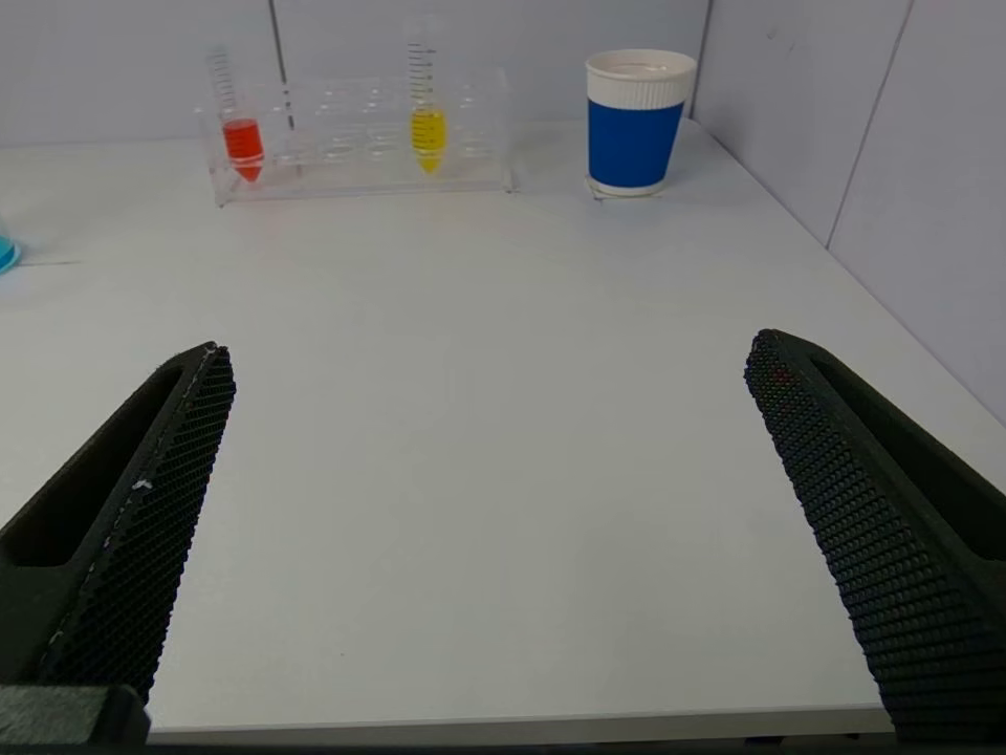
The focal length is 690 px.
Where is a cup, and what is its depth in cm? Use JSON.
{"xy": [639, 80], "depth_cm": 46.1}
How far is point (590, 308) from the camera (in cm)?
39.9
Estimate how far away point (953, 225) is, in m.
0.337
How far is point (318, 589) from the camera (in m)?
0.254
